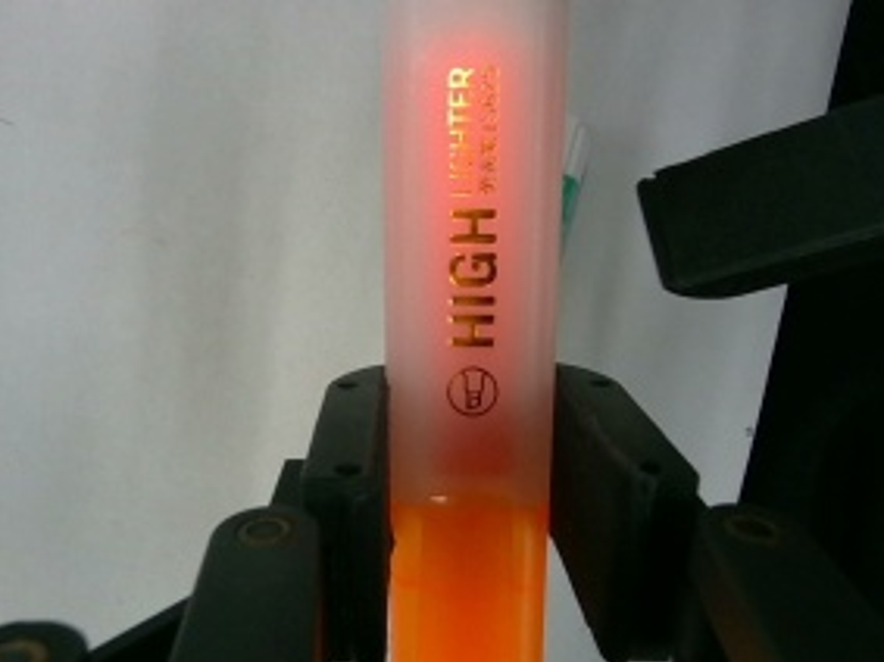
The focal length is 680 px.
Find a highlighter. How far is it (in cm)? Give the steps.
Pixel: (473, 51)
Edge pixels: (388, 373), (551, 373)
Size in the image = 551 - 388 = 163 px
Physical size ≈ 1.9 cm
Depth = focal length * physical size / size in the image = 680 * 1.9 / 163 = 7.9 cm
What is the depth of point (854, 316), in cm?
25.1
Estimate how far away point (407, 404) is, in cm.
8.1
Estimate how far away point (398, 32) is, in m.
0.074
